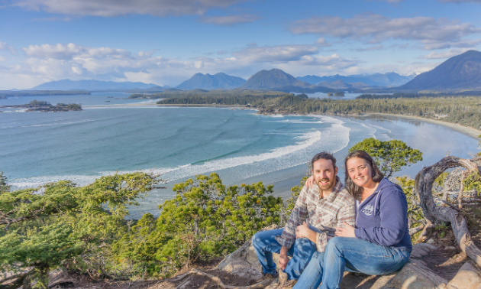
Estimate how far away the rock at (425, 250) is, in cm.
368.0
